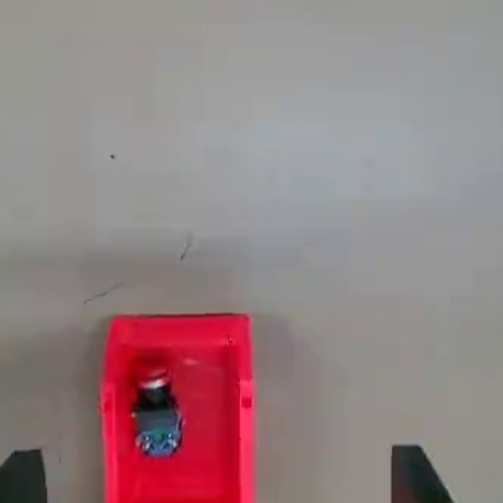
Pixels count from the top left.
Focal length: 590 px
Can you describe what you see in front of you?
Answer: I see a red open bin on a plain, light-coloured surface, with a small part inside it that has a red top, a black middle and a grey-blue base, and the dark tips of my gripper at the bottom edge.
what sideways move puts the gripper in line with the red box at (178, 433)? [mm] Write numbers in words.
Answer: Left: fifty-seven millimetres
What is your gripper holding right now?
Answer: Nothing, it's empty.
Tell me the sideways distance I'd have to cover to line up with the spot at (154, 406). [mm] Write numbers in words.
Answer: Left: seventy-five millimetres
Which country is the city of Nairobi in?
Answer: Kenya.
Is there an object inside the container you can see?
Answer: Yes, there is.
